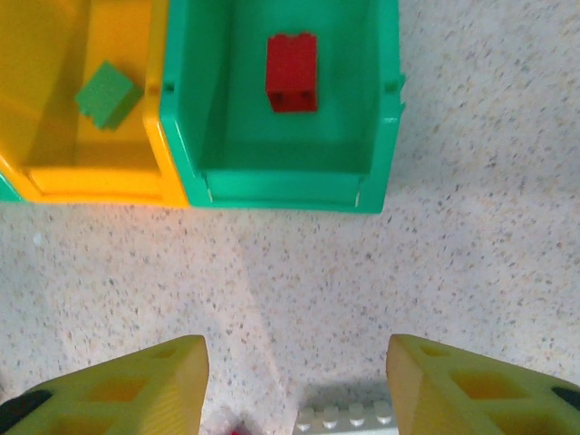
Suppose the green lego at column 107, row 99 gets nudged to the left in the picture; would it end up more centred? No
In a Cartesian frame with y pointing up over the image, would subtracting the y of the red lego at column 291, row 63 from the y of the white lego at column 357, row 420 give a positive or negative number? Negative
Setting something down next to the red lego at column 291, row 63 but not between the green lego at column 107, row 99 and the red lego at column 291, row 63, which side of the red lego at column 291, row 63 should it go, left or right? Right
